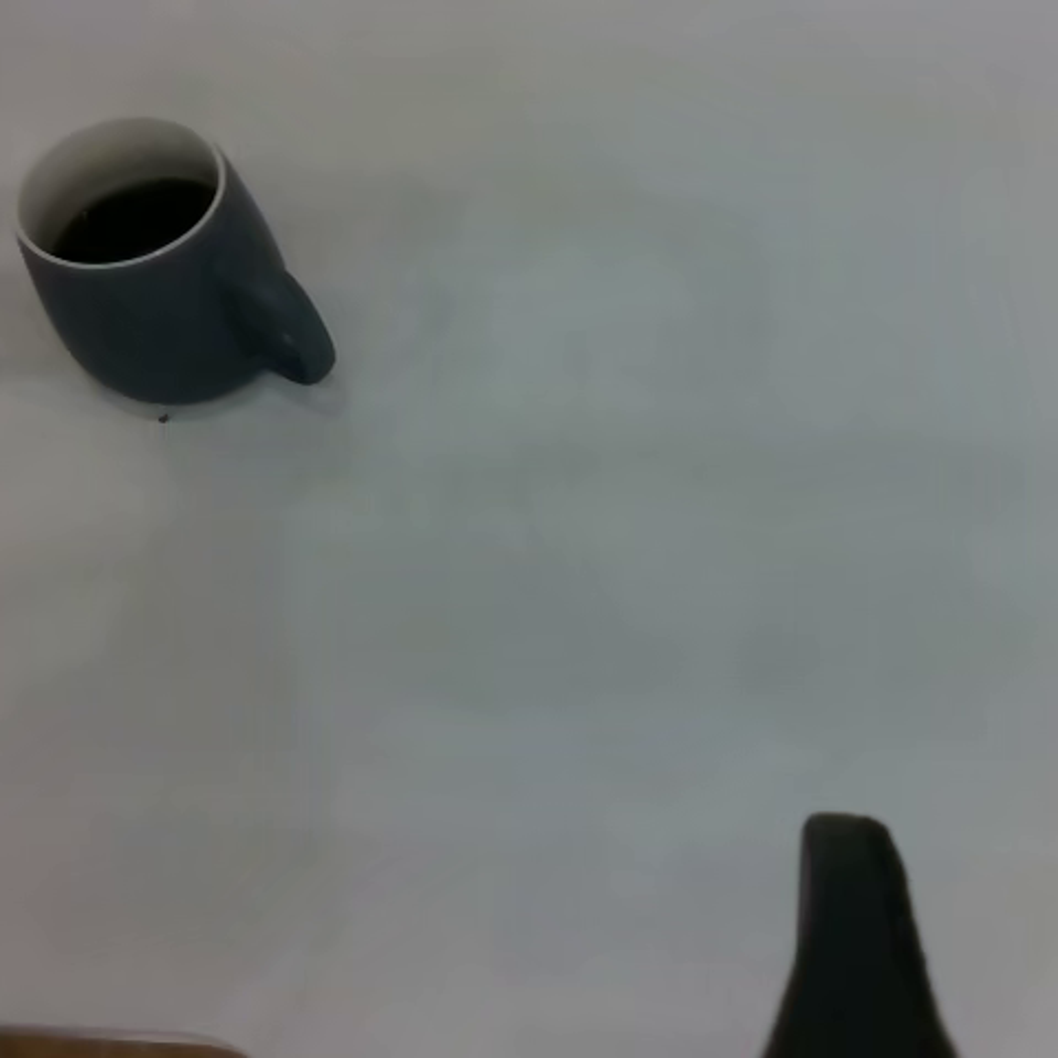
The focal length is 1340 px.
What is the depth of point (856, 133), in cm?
64.4
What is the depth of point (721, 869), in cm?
47.2
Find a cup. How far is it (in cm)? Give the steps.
Location: (153, 287)
Endpoints: (61, 336), (263, 219)
Span in the image = sqrt((263 - 61)**2 + (336 - 219)**2) = 233 px
Actual span ~ 9.5 cm
Distance from the camera = focal length * actual span / span in the image = 1340 * 9.5 / 233 = 54.6 cm
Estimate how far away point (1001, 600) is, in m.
0.52
